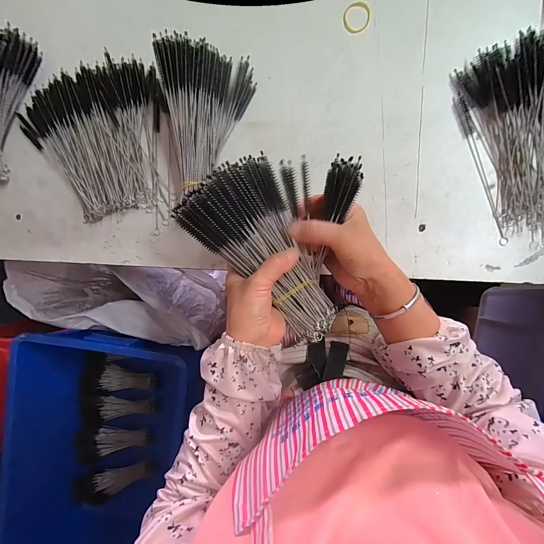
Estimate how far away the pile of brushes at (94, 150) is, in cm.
41.6
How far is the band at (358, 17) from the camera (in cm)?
38.2
